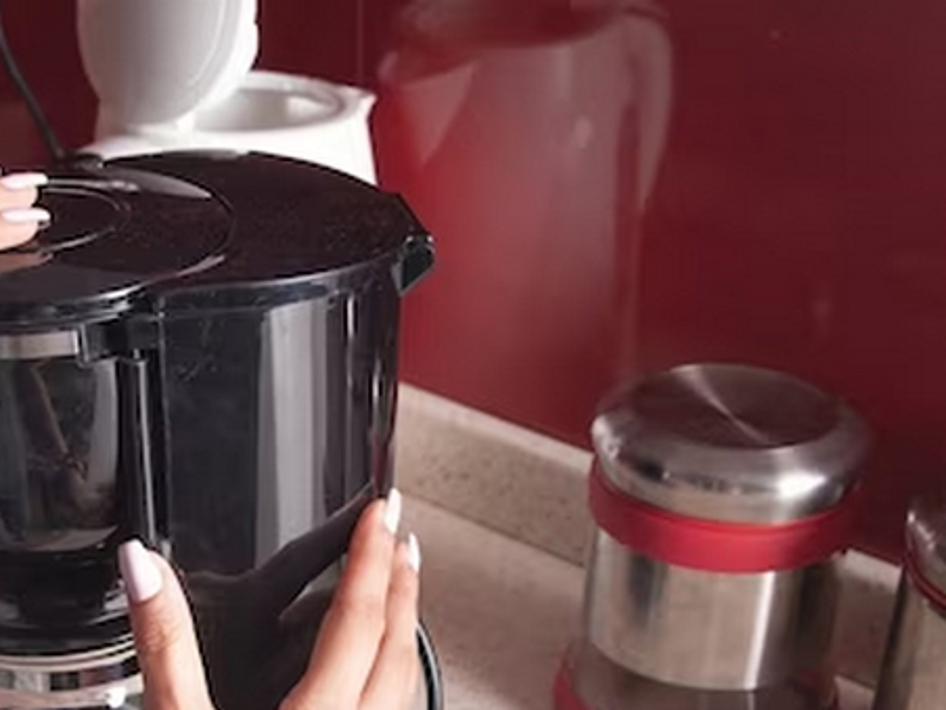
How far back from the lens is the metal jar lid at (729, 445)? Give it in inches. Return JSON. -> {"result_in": 41.6}
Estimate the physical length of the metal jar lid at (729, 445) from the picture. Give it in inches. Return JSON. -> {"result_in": 4.1}
